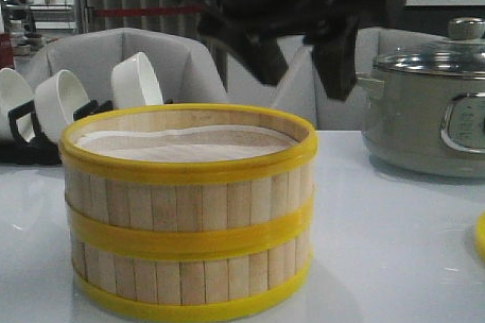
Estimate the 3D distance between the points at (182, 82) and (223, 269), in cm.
75.2
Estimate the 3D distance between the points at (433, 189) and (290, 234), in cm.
35.1
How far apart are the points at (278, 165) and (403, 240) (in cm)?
23.0
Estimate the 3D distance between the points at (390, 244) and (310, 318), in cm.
16.4
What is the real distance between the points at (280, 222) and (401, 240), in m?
0.206
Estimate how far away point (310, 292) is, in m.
0.450
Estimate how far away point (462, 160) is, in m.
0.655
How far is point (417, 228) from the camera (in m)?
0.568
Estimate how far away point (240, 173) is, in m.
0.363
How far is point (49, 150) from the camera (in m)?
0.764
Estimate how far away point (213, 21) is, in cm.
27.5
